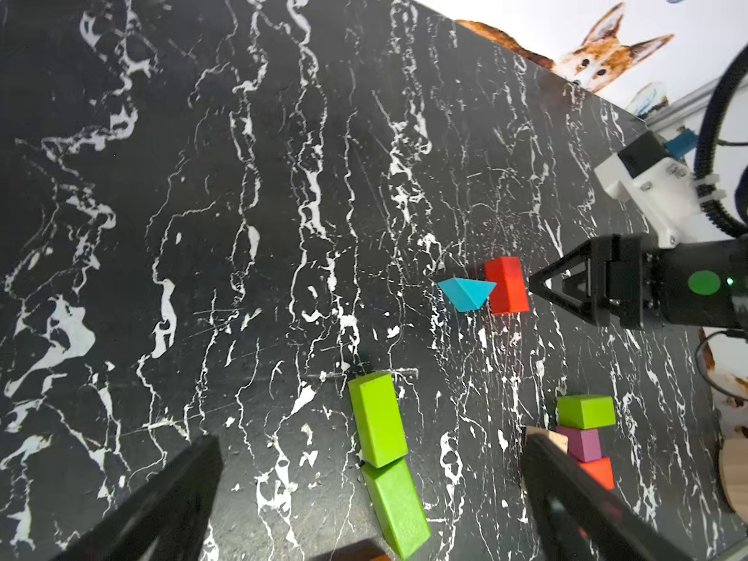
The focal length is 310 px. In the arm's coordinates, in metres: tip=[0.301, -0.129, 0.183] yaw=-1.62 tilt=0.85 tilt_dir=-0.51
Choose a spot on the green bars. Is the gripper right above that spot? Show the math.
Green bars: pixel (378, 417)
Spot straight below the gripper: (273, 401)
Gap right in the picture ≈ 0.076 m
Gap up in the picture ≈ -0.012 m
Picture right, in the arm's axes = (cos(yaw), sin(yaw)) = (cos(-1.62), sin(-1.62)) = (-0.049, -0.999)
Picture up, in the arm's axes = (-sin(yaw), cos(yaw)) = (0.999, -0.049)
Move = gap right × picture right + gap up × picture up = 0.076 × (-0.049, -0.999) + (-0.012) × (0.999, -0.049) = (-0.016, -0.075) m
Target = tip + move = (0.301, -0.129) + (-0.016, -0.075) = (0.285, -0.204) m
Length of the move = √((-0.016)² + (-0.075)²) = 0.077 m
Lined up (within 0.02 m)? 0.077 ≥ 0.02, so no
